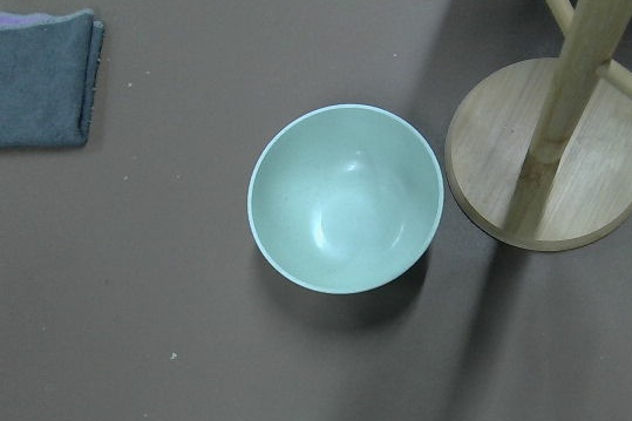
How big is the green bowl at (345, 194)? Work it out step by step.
True span: about 13.2 cm
Opposite edges: (247, 198), (442, 198)
Span in pixels = 442 - 247 = 195 px
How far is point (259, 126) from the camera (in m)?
0.444
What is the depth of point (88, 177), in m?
0.455
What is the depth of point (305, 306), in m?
0.411
